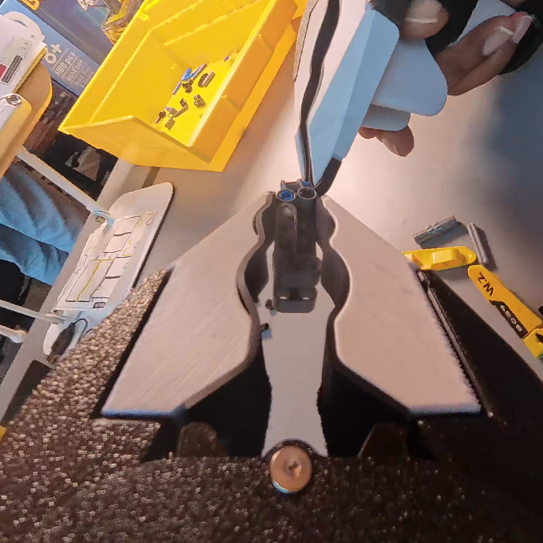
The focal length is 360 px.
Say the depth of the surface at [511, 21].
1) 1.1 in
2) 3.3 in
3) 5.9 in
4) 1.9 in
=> 3) 5.9 in
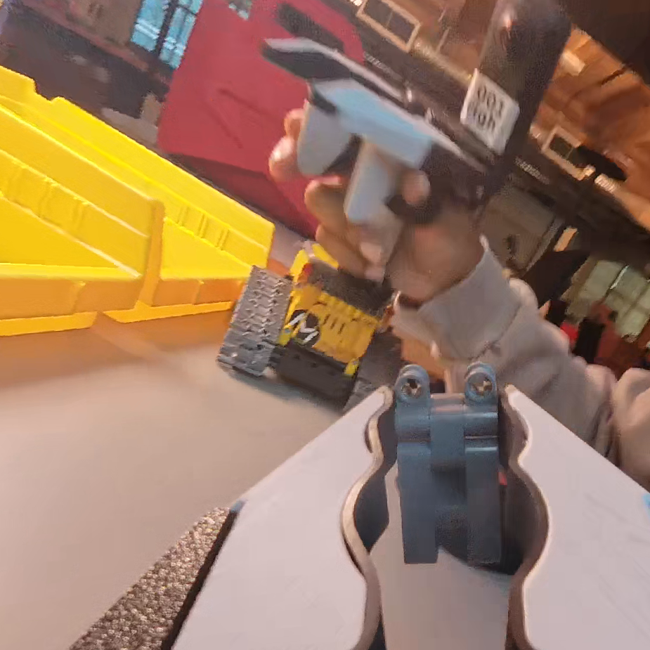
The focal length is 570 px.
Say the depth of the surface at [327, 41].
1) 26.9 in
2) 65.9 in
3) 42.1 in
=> 3) 42.1 in
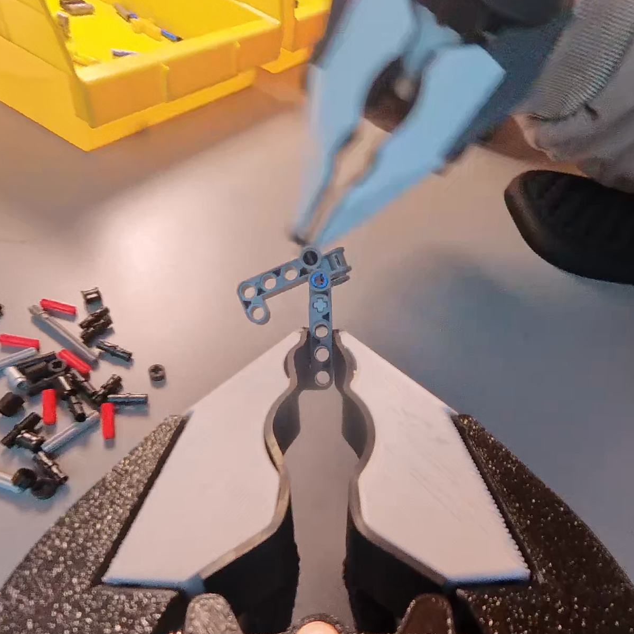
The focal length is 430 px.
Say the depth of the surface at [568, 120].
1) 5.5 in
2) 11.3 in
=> 2) 11.3 in
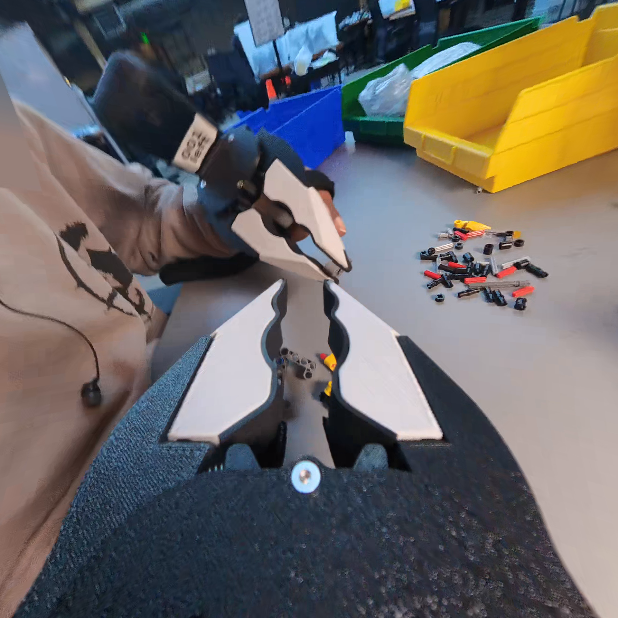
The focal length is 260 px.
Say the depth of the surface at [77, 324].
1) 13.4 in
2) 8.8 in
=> 2) 8.8 in
